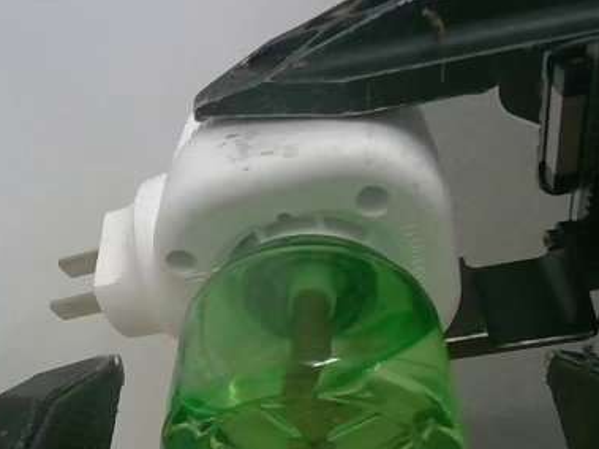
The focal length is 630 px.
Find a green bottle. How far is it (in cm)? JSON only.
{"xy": [312, 424], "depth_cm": 8.8}
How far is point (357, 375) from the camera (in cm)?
8.3
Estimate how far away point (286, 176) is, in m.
0.097
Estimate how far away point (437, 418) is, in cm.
8.5
